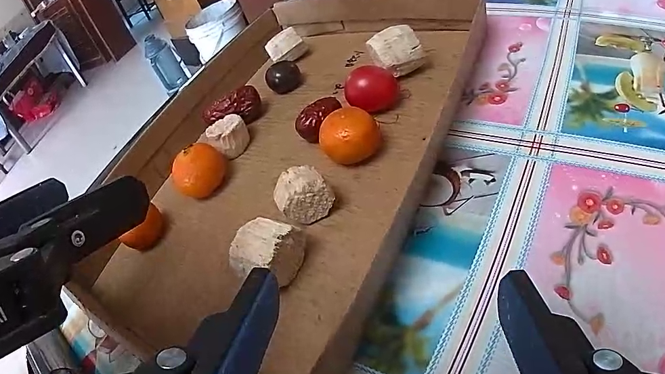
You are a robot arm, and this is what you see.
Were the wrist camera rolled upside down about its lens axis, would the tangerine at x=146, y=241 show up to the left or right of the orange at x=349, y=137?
right
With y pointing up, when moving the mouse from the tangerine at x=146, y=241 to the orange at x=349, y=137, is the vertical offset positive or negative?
positive
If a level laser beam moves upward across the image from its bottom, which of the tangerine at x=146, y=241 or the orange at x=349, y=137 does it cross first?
the tangerine
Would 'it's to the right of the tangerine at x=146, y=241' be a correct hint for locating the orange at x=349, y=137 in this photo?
yes
